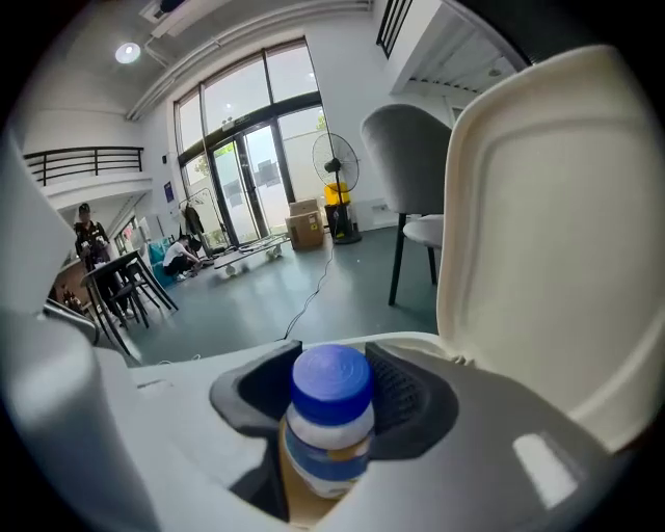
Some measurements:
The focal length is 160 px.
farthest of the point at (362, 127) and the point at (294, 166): point at (294, 166)
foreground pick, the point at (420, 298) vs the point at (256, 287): point at (420, 298)
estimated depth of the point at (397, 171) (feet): 1
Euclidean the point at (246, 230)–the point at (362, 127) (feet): 11
